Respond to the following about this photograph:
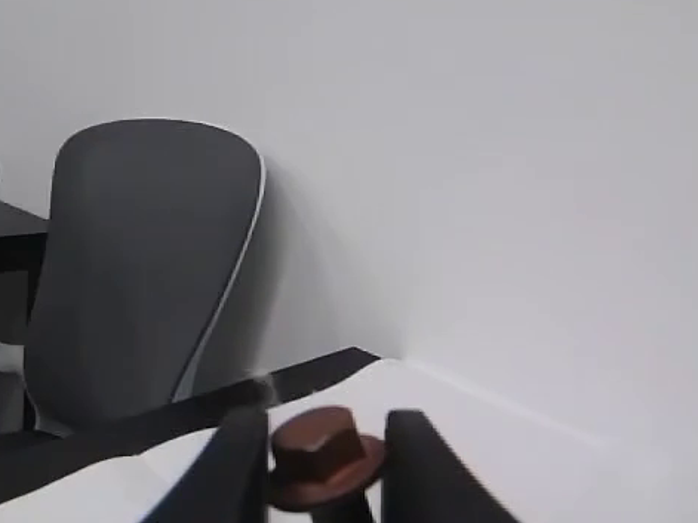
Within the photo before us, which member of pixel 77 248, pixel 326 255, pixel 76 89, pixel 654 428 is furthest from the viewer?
pixel 76 89

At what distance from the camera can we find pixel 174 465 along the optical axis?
62.5 centimetres

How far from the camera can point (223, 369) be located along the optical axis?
1.157 metres

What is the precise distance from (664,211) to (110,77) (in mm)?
913

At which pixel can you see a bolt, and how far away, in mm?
(326, 464), 106 mm

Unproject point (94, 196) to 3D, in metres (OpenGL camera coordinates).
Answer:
(-0.403, 0.103, -1.142)

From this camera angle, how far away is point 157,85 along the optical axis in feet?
3.764

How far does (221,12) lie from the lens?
1024 millimetres

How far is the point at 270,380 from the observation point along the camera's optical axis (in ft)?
2.724

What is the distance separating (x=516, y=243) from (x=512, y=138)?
4.40 inches

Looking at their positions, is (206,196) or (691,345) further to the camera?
(206,196)

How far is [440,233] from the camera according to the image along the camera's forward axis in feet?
2.806

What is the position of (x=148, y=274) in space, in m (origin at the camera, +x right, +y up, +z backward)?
(-0.288, -0.019, -1.041)

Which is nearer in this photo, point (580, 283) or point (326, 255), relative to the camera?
point (580, 283)

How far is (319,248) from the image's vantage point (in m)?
0.984

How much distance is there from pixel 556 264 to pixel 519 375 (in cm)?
13.4

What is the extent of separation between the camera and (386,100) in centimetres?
87.2

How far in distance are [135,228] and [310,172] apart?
0.295 metres
